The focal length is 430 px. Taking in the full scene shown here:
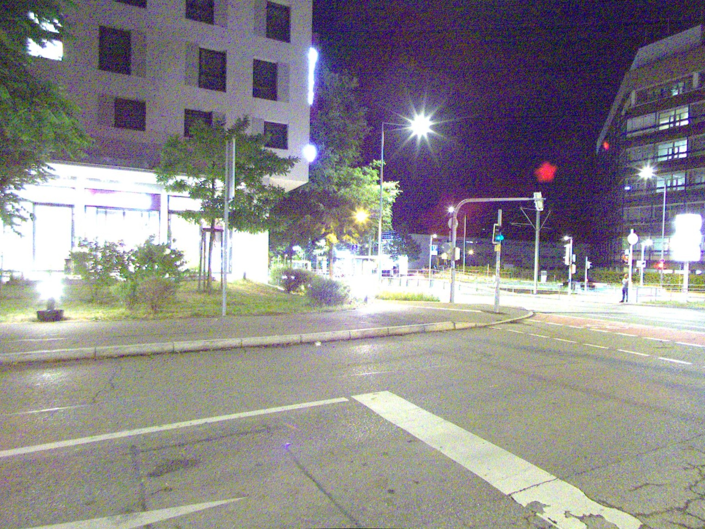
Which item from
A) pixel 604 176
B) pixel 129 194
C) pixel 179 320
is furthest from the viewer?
pixel 604 176

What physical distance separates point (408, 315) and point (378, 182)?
18921 mm

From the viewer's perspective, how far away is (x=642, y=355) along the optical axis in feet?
24.7

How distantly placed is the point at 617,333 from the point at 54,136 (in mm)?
12772

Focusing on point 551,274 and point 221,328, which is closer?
point 221,328

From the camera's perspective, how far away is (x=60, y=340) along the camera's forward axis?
6.52m

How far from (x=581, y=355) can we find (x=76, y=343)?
7942mm

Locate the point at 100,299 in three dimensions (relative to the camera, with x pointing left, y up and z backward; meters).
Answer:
(6.19, -0.84, -10.74)

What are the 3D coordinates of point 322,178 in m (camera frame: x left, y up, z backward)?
(2.08, 5.75, -30.44)

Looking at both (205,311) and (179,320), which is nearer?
(179,320)

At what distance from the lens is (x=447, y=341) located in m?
8.23

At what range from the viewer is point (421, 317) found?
10553 mm

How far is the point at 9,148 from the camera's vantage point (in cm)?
971

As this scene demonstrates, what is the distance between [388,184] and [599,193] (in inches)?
2348

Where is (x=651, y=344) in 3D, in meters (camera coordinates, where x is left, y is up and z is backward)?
(-5.92, -1.54, -8.51)

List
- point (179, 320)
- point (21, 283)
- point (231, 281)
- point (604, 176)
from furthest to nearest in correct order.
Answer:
point (604, 176)
point (231, 281)
point (21, 283)
point (179, 320)

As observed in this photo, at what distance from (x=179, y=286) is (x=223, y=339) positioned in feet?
25.6

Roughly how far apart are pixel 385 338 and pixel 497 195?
17701 millimetres

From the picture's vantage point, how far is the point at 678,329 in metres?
10.9

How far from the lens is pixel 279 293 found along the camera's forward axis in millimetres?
14369

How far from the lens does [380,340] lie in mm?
8119

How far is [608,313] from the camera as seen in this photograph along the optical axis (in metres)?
15.1
